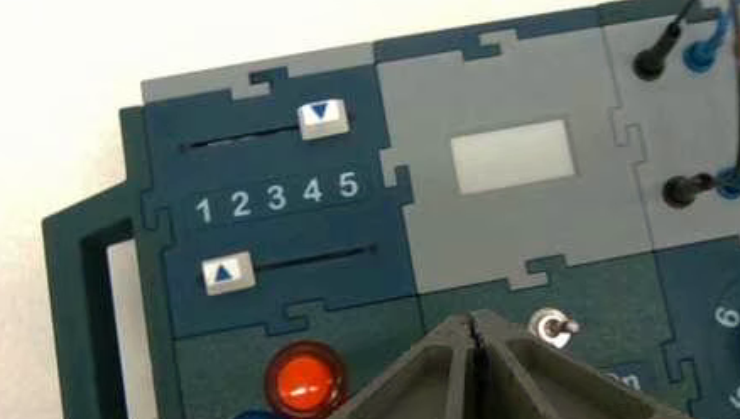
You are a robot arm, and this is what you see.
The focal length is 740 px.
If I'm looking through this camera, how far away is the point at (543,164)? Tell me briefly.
Maybe 301 mm.

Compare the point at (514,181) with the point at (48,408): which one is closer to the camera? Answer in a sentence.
Pretty sure it's the point at (514,181).

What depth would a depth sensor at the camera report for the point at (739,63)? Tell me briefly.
Maybe 301 mm.

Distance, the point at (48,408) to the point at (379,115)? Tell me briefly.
Best guess: 229 mm.

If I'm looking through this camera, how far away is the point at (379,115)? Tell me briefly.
307 mm from the camera.

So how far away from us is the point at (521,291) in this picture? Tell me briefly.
292 mm.

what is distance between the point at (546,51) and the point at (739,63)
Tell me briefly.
82 mm or so.

